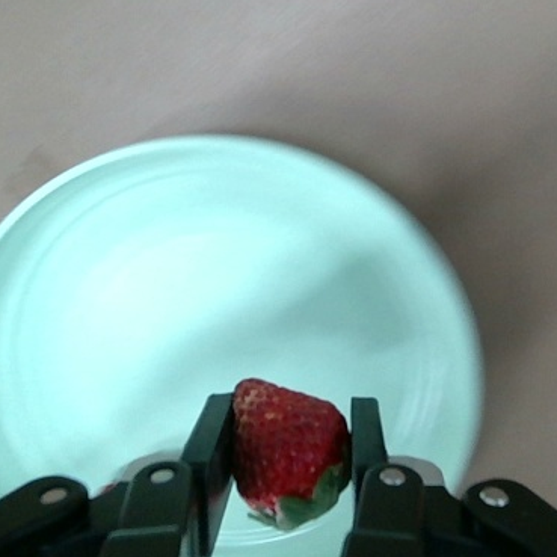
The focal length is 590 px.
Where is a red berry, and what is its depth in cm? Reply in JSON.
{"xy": [289, 450], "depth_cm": 13.8}
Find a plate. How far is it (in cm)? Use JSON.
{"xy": [141, 295], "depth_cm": 23.0}
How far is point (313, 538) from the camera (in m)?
0.24
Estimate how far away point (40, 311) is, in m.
0.23
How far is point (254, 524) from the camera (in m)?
0.25
